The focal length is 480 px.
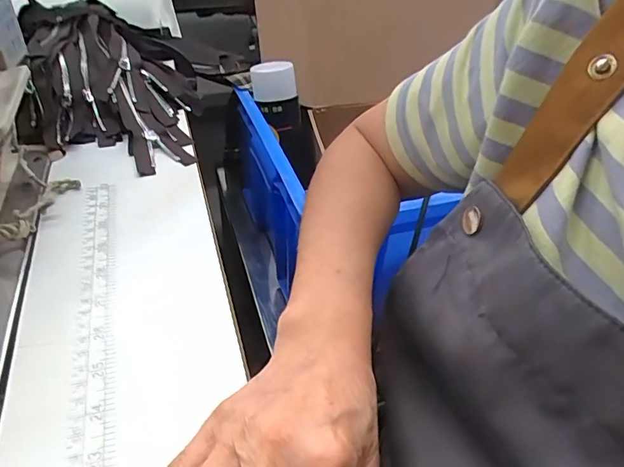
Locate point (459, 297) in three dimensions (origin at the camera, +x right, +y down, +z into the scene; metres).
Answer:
(0.072, 0.031, 0.231)

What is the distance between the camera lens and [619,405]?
0.492ft

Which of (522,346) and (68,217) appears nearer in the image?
(522,346)

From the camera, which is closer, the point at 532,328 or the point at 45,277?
the point at 532,328

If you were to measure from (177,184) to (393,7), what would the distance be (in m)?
0.579

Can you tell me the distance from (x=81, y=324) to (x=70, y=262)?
61 mm

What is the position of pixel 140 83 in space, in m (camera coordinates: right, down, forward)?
(-0.172, -0.151, 0.479)

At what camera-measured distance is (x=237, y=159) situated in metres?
0.893

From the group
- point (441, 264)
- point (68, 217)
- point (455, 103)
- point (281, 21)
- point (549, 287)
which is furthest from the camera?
point (281, 21)

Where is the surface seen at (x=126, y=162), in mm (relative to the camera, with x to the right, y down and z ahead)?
(-161, -62, 415)

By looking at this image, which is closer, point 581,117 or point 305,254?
point 581,117

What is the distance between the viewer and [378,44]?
831 mm

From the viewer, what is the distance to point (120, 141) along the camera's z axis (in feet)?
1.445

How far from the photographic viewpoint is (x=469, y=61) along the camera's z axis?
0.283m

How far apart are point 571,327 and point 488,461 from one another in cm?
9.4

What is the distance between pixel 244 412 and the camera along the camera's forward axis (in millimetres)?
197

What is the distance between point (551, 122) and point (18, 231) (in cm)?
32.3

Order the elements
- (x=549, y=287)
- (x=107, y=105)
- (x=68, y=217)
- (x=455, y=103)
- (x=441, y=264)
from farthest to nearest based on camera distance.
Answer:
(x=107, y=105), (x=68, y=217), (x=455, y=103), (x=441, y=264), (x=549, y=287)

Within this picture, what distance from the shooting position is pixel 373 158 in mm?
351

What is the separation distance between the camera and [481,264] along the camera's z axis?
0.226m

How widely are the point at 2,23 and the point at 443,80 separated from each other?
1.202ft

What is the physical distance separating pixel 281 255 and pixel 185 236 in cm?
27.8

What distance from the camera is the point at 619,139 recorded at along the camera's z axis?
0.186m
